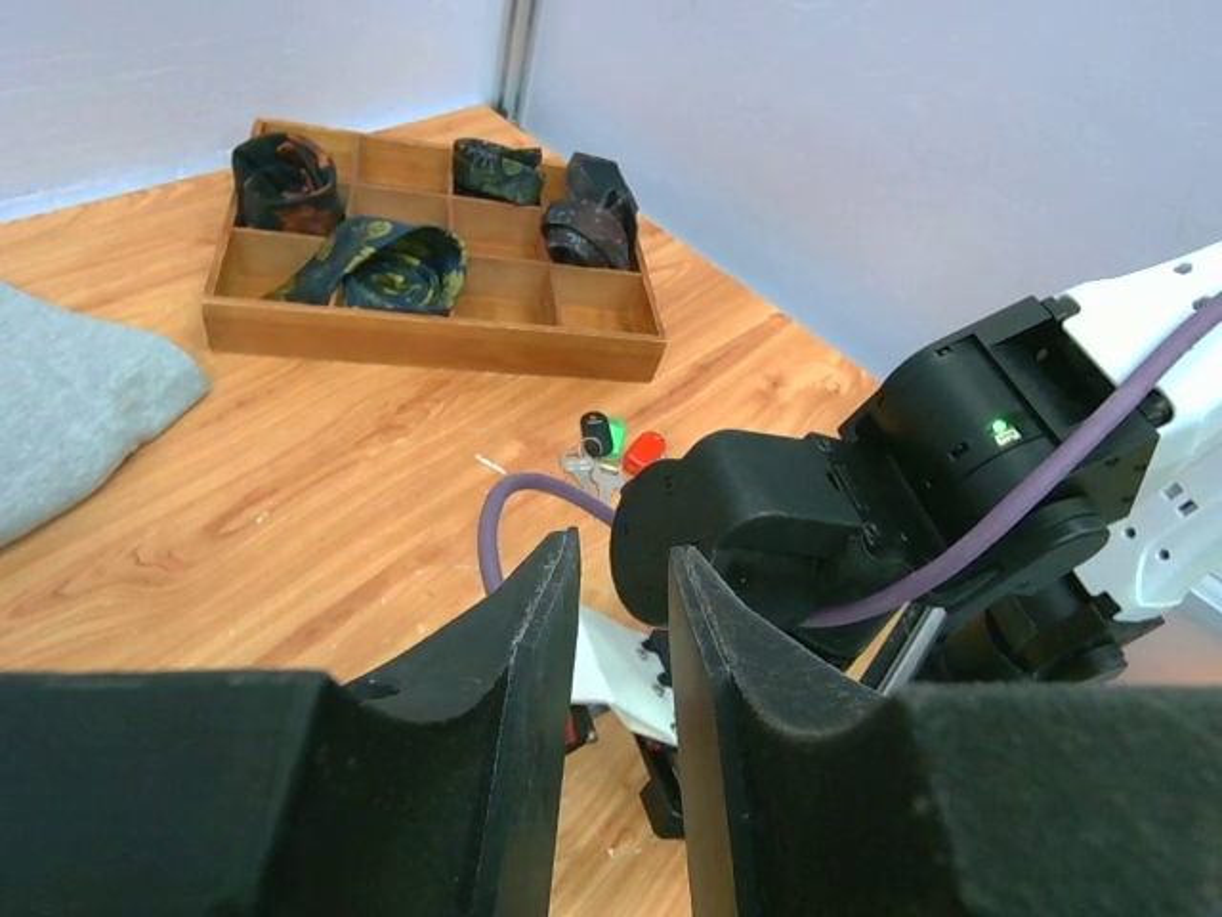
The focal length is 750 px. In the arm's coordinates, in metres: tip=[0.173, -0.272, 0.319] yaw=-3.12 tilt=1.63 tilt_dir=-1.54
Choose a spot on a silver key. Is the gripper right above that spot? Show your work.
Silver key: pixel (579, 467)
Going straight down, the gripper lands at: (468, 912)
Offset right in the image ≈ 0.034 m
Offset up in the image ≈ 0.298 m
Image right, in the arm's axes = (cos(yaw), sin(yaw)) = (cos(-3.12), sin(-3.12)) = (-1.000, -0.022)
Image up, in the arm's axes = (-sin(yaw), cos(yaw)) = (0.022, -1.000)
Move = offset right * image right + offset up * image up = 0.034 * (-1.000, -0.022) + 0.298 * (0.022, -1.000) = (-0.027, -0.299) m
New position = tip + move = (0.173, -0.272) + (-0.027, -0.299) = (0.146, -0.571) m
Length of the move = sqrt((-0.027)^2 + (-0.299)^2) = 0.300 m
Lined up (within 0.02 m)? 0.300 >= 0.02, so no
